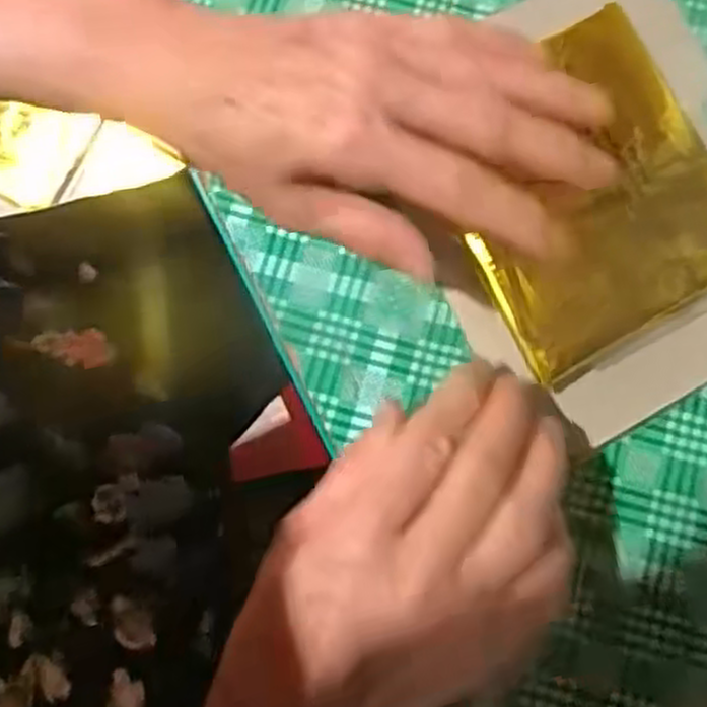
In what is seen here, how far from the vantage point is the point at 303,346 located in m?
0.366

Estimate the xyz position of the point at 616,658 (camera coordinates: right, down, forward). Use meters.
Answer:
(0.111, 0.119, 0.358)

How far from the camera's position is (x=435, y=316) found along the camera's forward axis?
362mm

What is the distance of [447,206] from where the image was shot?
28.3 cm

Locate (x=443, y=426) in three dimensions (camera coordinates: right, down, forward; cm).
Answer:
(3.6, 2.4, 31.2)

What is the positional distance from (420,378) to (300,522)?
7.9 centimetres

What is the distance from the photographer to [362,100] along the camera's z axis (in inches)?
10.65

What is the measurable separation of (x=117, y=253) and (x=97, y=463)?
16.2cm

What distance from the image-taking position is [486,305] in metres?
0.359

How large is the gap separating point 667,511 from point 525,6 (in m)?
0.236

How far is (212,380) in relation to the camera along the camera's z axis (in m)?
0.460

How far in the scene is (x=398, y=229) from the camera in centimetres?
30.7

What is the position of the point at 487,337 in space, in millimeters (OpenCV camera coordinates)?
(62, -10, 360)

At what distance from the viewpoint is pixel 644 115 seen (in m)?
0.339

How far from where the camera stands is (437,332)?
1.187 feet

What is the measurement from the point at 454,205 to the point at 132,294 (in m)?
0.260
